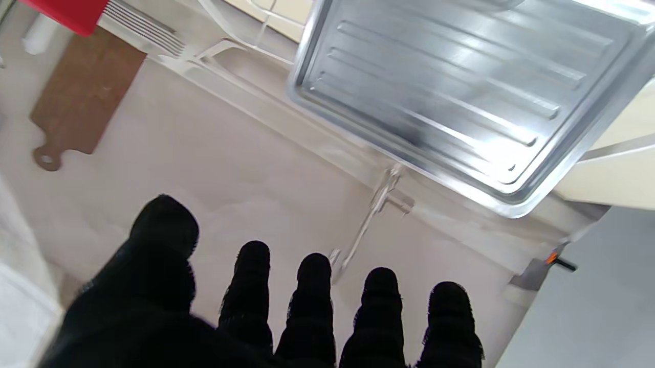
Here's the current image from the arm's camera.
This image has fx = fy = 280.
Of pixel (586, 201) and pixel (593, 256), the more remote from the camera is pixel (593, 256).
The distance from the camera to pixel (119, 139) comes out to 513 mm.
Pixel (570, 242) appears at a camera distance of 538 mm.
Pixel (320, 230) is at a depth of 540 mm.
Along the camera's viewing axis, pixel (71, 56) is 490 mm out.
